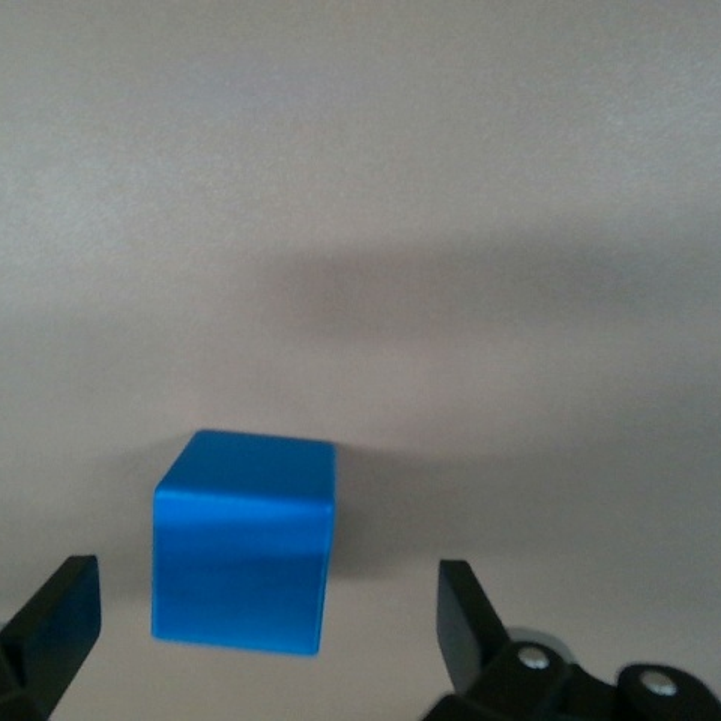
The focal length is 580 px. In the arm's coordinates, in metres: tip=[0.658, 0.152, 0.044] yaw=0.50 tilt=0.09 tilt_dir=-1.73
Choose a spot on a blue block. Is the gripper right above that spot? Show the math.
Blue block: at (245, 543)
Where the gripper would land: (274, 574)
Offset right in the picture ≈ -0.007 m
Offset up in the picture ≈ 0.012 m
Picture right, in the arm's axes = (cos(yaw), sin(yaw)) = (cos(0.50), sin(0.50)) = (0.878, 0.479)
Picture up, in the arm's axes = (-sin(yaw), cos(yaw)) = (-0.479, 0.878)
Move = offset right × picture right + offset up × picture up = -0.007 × (0.878, 0.479) + 0.012 × (-0.479, 0.878) = (-0.012, 0.007) m
New position = tip + move = (0.658, 0.152) + (-0.012, 0.007) = (0.646, 0.159) m
Distance to move = √((-0.012)² + 0.007²) = 0.014 m
Lined up (within 0.02 m)? 0.014 < 0.02, so yes
